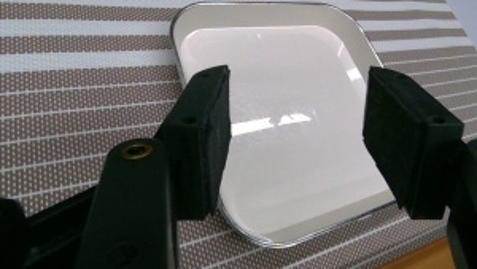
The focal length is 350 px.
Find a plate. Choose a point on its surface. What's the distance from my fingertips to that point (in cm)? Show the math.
Where the fingertips would meet: pixel (307, 100), depth ≈ 11.2 cm
Plate: pixel (302, 183), depth ≈ 19.8 cm
Forward = object depth − fingertip depth = 19.8 − 11.2 = 8.6 cm
Right of the fingertips ≈ 0.5 cm
Down from the fingertips ≈ 5.0 cm
Distance = √(forward² + right² + down²) = √(8.6² + 0.5² + 5.0²) = 10.0 cm
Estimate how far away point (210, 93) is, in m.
0.092
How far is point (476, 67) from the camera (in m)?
0.345
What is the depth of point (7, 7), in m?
0.179
